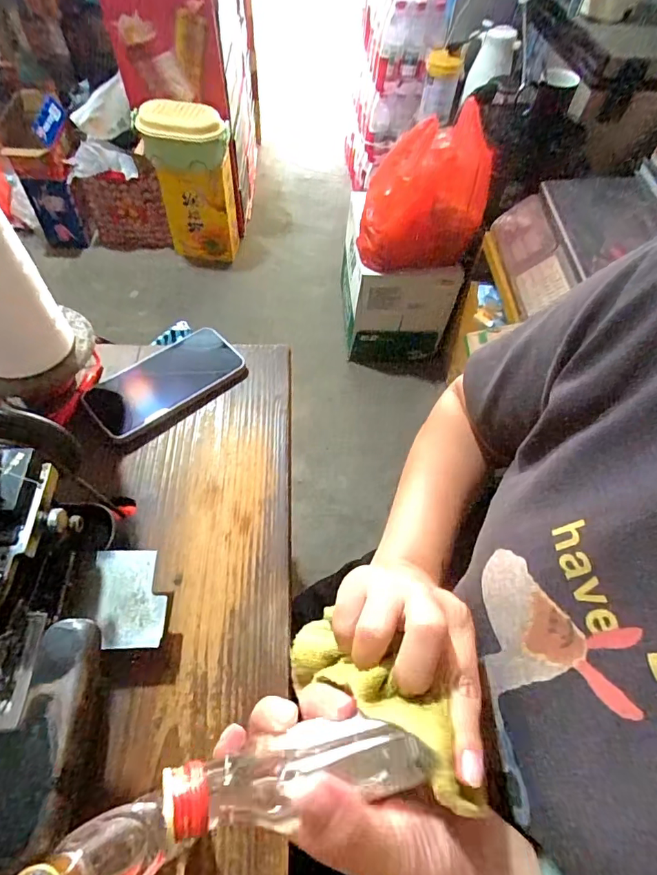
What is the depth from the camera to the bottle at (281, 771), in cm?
22.0
